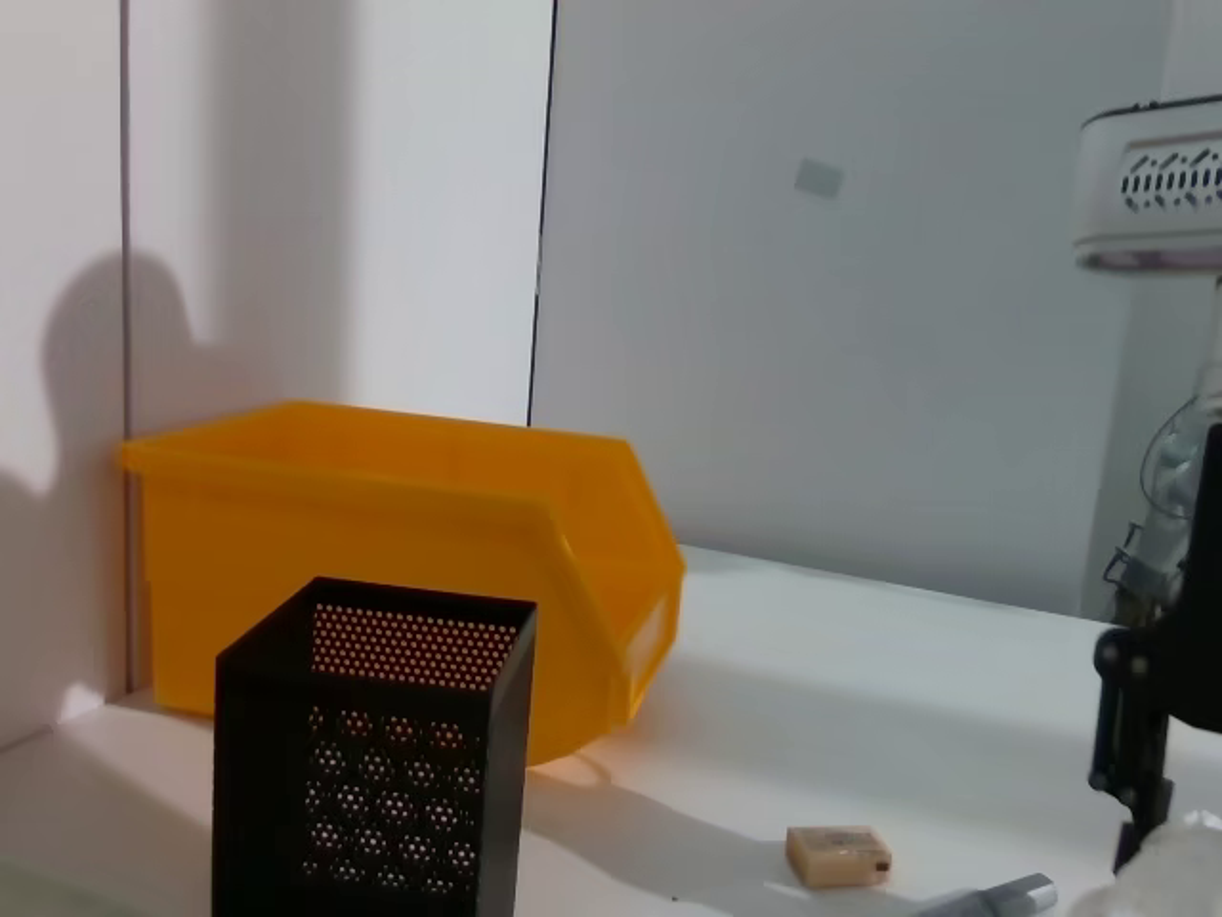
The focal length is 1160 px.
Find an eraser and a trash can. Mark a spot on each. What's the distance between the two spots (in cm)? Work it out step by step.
Eraser: at (841, 853), depth ≈ 41.5 cm
Trash can: at (403, 554), depth ≈ 45.4 cm
Offset across the image ≈ 19.2 cm
Depth offset = 45.4 − 41.5 = 3.9 cm
Distance = √(offset across the image² + depth offset²) = √(19.2² + 3.9²) = 19.6 cm
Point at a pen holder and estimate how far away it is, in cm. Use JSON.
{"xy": [373, 767], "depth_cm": 29.7}
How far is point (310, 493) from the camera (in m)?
0.456
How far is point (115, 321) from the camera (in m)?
0.494
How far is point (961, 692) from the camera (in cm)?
60.6
